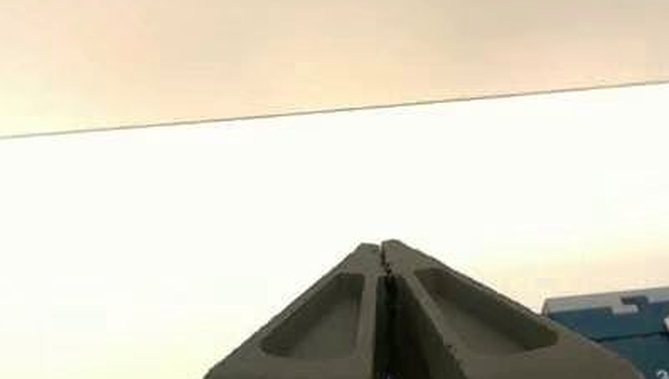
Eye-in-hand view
1. Give me the range from the camera to the surface at (x=629, y=61). Use m. Reply in plain English.
The surface at (x=629, y=61) sits about 0.700 m away.
2. Camera distance of the surface at (x=548, y=378) in m? Reply in plain English.
That's 0.063 m.
3. From the surface at (x=550, y=214), how far is the surface at (x=19, y=273) in m? Reply in plain English.
The distance is about 0.420 m.
4. Taking the surface at (x=550, y=214) as the closer one, how much farther is the surface at (x=511, y=112) in m? Reply in plain English.
Around 0.091 m deeper.
5. Is the surface at (x=228, y=297) nearer than 0.2 m to the camera or not? Reply YES or NO.
NO.
